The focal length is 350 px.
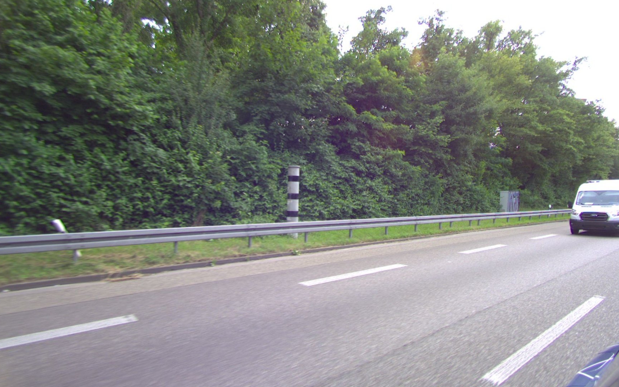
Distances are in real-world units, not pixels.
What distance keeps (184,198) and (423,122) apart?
52.1 ft

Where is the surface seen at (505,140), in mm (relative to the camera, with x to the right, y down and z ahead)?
(16380, -4236, 29927)

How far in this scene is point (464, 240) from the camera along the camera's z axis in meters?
13.2

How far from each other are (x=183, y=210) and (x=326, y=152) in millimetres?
6962

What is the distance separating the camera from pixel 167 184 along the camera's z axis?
10.6 metres

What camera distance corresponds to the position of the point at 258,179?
13421mm

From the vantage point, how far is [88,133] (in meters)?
9.68

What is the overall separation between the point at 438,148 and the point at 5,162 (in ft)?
62.7

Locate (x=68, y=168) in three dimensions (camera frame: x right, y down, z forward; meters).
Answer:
(-6.10, -0.60, 8.87)

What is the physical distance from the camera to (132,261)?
24.5ft

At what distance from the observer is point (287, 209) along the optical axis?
41.2 ft

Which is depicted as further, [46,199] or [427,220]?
[427,220]

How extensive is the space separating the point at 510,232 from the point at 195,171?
13.8 metres

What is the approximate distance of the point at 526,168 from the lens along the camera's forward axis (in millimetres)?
36026

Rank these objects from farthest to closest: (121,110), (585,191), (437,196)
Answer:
(437,196)
(585,191)
(121,110)

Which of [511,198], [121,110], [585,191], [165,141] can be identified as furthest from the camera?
[511,198]

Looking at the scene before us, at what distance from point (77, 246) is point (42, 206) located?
2.62 metres

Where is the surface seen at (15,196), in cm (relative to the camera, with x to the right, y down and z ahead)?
(-679, 7, 809)

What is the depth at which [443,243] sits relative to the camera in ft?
39.9

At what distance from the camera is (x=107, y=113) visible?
9785mm

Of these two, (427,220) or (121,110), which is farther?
(427,220)

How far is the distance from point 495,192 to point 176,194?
78.2 ft

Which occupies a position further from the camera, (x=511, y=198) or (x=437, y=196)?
(x=511, y=198)
